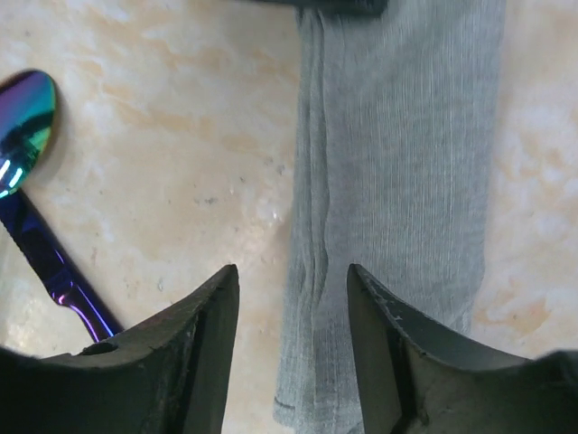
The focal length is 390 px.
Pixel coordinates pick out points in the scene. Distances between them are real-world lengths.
[request] distance pixel (149, 213) and pixel (363, 80)
[reply] 12.3 centimeters.
[request] Quick one: depth of pixel (125, 197)?
[reply] 20.2 centimeters.
[request] Does the gap between the lens and pixel (305, 212) exceed 40 centimeters? True or false?
[reply] False.
[request] Depth to pixel (149, 213), please.
[reply] 20.1 centimeters.
[request] Estimate the camera's range to pixel (285, 112).
[reply] 18.4 centimeters.
